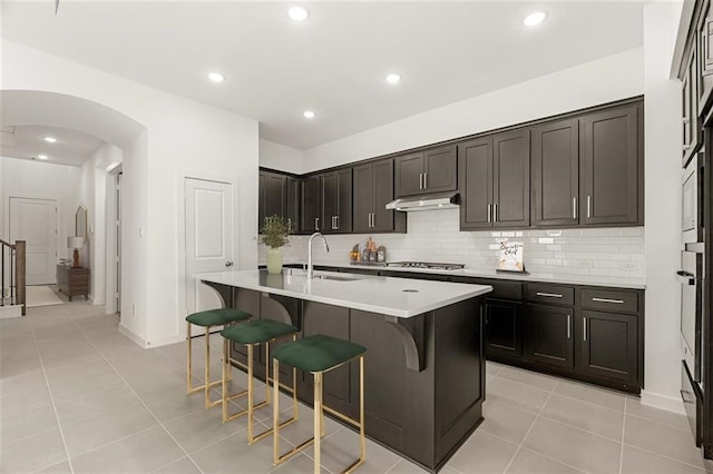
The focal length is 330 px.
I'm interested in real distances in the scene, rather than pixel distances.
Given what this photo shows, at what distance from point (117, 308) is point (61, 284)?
3.32 m

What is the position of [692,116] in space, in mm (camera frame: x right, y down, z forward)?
(2141, -770, 2133)

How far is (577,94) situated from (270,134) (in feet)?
14.5

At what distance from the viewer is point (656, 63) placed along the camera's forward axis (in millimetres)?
2629

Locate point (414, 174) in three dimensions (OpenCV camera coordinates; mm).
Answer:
(815, -877, 4664)

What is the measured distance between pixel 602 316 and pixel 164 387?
3867mm

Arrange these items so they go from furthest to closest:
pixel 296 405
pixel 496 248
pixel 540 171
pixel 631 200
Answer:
1. pixel 496 248
2. pixel 540 171
3. pixel 631 200
4. pixel 296 405

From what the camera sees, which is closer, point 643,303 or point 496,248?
point 643,303

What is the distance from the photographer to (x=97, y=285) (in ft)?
22.1

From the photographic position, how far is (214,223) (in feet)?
15.3

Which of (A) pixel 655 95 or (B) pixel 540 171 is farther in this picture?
(B) pixel 540 171

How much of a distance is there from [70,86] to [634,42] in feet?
18.2

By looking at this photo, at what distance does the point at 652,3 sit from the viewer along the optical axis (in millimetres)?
2625

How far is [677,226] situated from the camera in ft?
8.24

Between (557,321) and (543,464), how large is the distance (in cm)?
155

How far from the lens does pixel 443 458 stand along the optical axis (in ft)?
6.28

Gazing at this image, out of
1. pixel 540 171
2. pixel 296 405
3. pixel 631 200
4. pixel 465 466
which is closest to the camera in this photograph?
pixel 465 466

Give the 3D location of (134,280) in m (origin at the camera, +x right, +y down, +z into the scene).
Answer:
(-2.94, 0.58, 4.43)

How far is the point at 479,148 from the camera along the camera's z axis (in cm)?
402

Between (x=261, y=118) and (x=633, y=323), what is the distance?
16.5 feet

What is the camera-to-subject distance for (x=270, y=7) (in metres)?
2.66

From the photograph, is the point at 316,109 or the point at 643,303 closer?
the point at 643,303

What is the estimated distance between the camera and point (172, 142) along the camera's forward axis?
4246 mm
